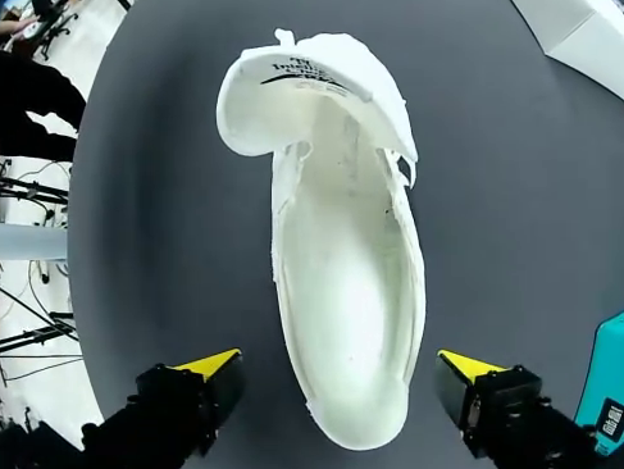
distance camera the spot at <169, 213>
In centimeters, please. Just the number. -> 23.1
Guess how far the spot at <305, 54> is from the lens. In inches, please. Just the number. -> 2.2
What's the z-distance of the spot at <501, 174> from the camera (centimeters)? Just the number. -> 21.4
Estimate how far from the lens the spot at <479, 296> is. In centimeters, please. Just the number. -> 20.7
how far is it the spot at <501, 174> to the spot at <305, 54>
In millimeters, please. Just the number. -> 246
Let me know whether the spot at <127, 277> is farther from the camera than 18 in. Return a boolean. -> False
